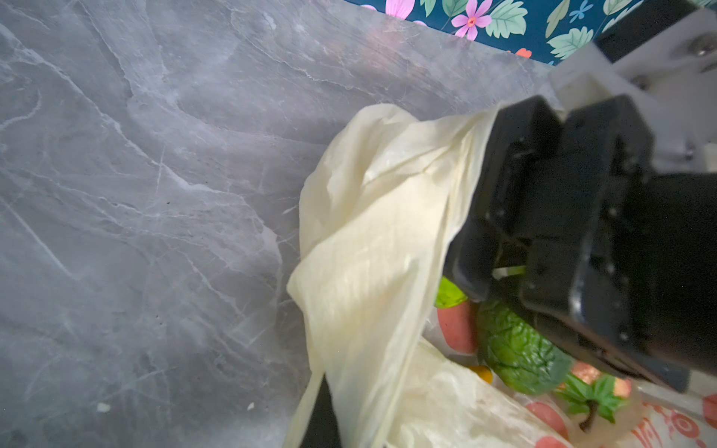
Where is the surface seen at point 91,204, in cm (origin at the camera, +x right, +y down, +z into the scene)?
(-15.8, -1.3, 15.6)

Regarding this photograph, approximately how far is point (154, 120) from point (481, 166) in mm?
223

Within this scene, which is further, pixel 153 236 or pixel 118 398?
pixel 153 236

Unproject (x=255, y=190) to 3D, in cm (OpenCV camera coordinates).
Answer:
(-6.7, -2.5, 18.9)

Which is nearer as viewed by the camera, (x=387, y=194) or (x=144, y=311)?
(x=387, y=194)

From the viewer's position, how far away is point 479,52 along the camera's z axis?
0.376 metres

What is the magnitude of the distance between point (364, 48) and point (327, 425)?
33.9 centimetres

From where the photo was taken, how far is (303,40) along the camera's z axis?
27.1cm

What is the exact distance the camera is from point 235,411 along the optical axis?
0.138 m

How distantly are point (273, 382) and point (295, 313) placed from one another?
0.038 meters

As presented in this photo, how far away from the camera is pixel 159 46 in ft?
0.708

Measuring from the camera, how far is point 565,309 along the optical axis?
0.210ft

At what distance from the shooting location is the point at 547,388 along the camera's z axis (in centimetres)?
14.5

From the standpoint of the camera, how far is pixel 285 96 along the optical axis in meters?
0.233

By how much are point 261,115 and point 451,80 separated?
0.252 m

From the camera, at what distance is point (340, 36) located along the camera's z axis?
11.57 inches

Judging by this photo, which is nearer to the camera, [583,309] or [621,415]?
[583,309]

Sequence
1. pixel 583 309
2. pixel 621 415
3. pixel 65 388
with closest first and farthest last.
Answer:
pixel 583 309, pixel 65 388, pixel 621 415

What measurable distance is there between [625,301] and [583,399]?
13.9 centimetres

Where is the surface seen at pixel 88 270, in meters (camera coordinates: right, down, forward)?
(-0.146, 0.023, 0.143)

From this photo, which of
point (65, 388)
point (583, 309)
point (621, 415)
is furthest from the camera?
point (621, 415)

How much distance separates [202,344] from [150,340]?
0.027m

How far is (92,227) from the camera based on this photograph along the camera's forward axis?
0.498ft
